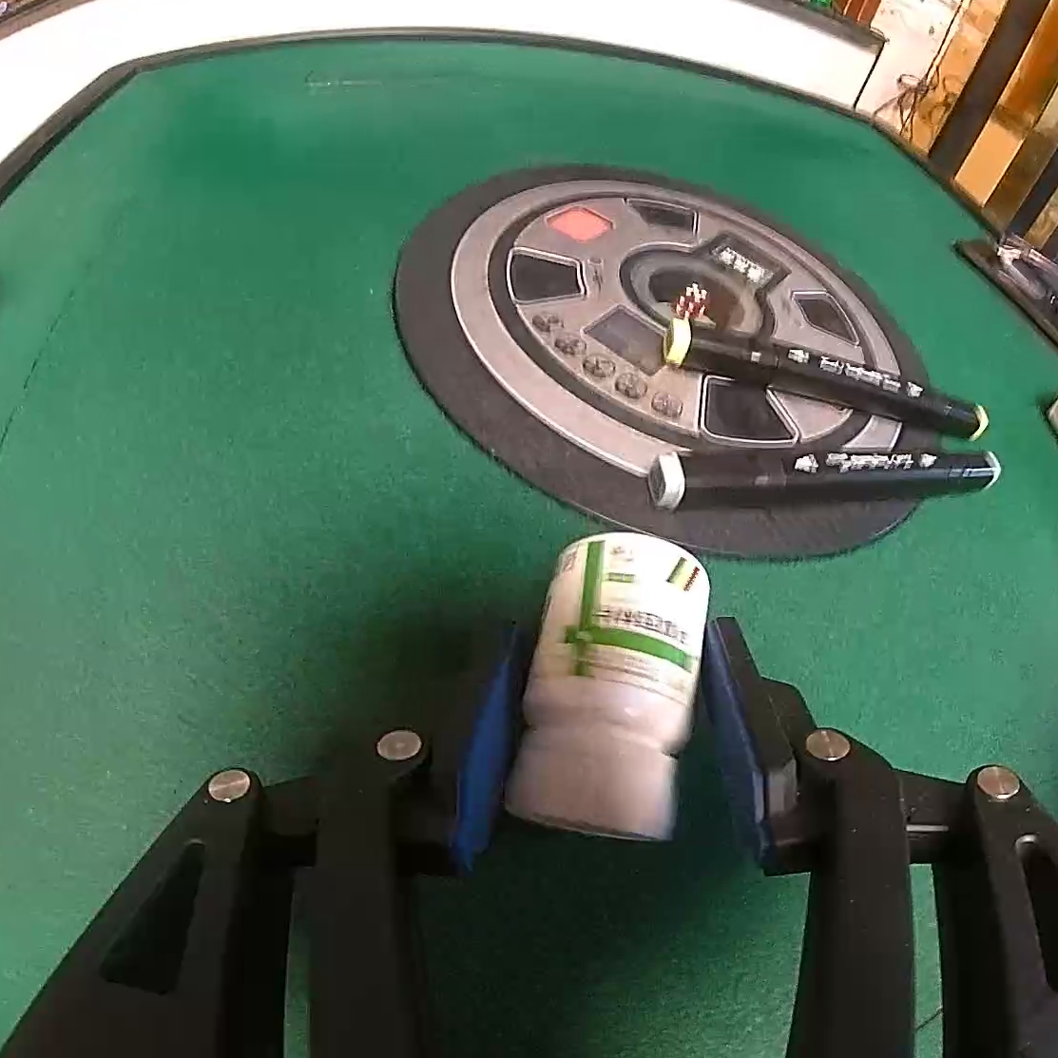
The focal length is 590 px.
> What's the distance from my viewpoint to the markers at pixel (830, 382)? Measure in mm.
191 millimetres.
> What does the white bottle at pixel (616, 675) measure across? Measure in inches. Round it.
1 inch.
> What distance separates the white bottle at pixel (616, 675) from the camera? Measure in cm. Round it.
9 centimetres.
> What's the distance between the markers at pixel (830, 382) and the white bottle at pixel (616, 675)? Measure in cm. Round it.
14 centimetres.
